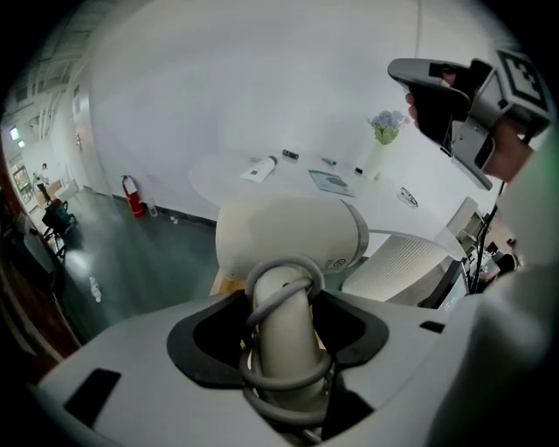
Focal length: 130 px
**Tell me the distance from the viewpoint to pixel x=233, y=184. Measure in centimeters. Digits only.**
24.3

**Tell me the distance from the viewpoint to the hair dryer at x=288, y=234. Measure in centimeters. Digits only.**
9.7

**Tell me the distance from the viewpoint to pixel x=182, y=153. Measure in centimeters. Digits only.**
71.7

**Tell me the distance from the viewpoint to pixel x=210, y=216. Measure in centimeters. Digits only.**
104.6

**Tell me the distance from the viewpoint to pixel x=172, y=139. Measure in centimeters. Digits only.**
65.6

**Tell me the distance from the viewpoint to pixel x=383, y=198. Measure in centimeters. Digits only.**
39.3

